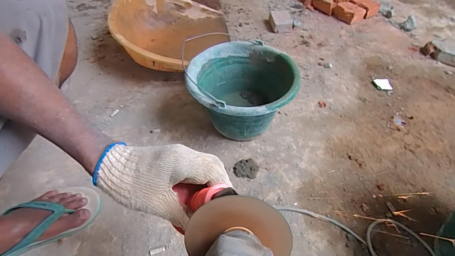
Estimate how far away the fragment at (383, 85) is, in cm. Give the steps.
Opposite edges: (372, 80), (392, 89)
Physical size ≈ 7.3 cm
Size in the image = √((392 − 372)² + (89 − 80)²) = 22 px
Focal length ≈ 260 px
Depth = focal length × physical size / size in the image = 260 × 7.3 / 22 = 86.3 cm
